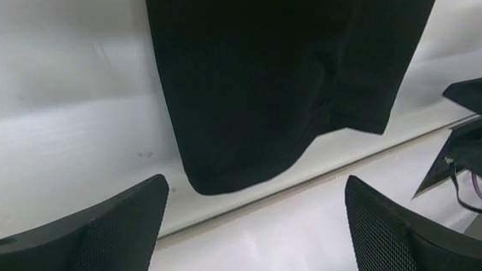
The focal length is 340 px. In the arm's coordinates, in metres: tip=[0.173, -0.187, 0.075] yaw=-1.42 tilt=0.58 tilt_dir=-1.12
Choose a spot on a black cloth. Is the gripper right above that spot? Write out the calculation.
Black cloth: at (287, 35)
Going straight down, the gripper lands at: (204, 116)
Offset right in the image ≈ 0.051 m
Offset up in the image ≈ 0.036 m
Image right, in the arm's axes = (cos(yaw), sin(yaw)) = (cos(-1.42), sin(-1.42)) = (0.150, -0.989)
Image up, in the arm's axes = (-sin(yaw), cos(yaw)) = (0.989, 0.150)
Move = offset right × image right + offset up × image up = 0.051 × (0.150, -0.989) + 0.036 × (0.989, 0.150) = (0.043, -0.045) m
New position = tip + move = (0.173, -0.187) + (0.043, -0.045) = (0.216, -0.232) m
Length of the move = √(0.043² + (-0.045)²) = 0.062 m
Lined up (within 0.02 m)? 0.062 ≥ 0.02, so no
